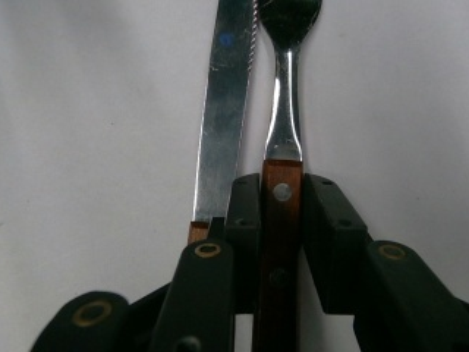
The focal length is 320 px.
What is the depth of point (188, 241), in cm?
10.8
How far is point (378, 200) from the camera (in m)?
0.11
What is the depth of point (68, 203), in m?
0.11
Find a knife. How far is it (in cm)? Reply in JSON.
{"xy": [232, 47], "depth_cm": 11.2}
